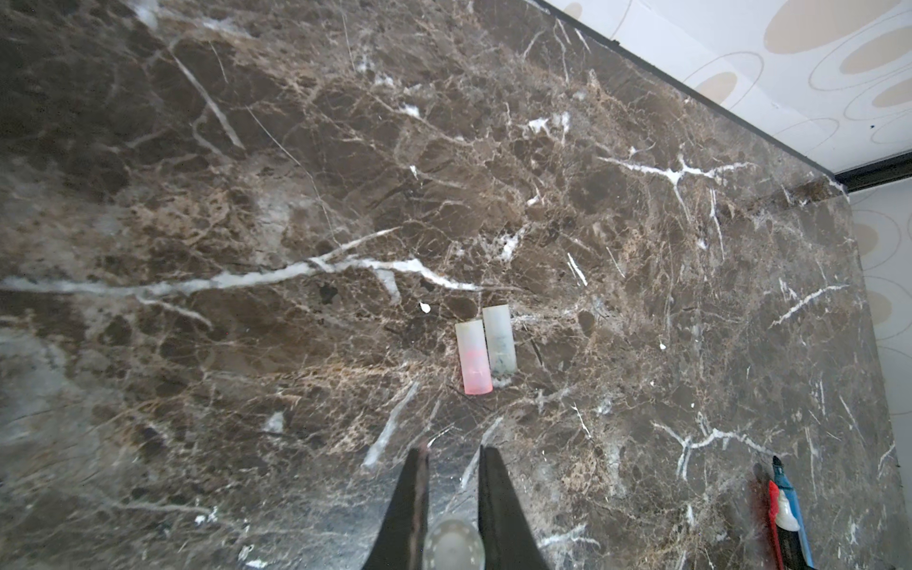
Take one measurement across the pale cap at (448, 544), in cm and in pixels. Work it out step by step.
True size ≈ 1.1 cm
Edges: (426, 544), (483, 544)
Size in the image = 483 − 426 = 57 px
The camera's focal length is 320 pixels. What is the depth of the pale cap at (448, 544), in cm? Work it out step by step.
Depth = focal length × true size ÷ size in the image = 320 × 1.1 ÷ 57 = 6.2 cm
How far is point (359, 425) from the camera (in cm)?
15.0
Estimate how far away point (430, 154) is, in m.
0.19
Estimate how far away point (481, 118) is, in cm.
20.6
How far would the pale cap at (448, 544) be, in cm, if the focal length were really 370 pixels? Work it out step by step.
Depth = focal length × true size ÷ size in the image = 370 × 1.1 ÷ 57 = 7.1 cm
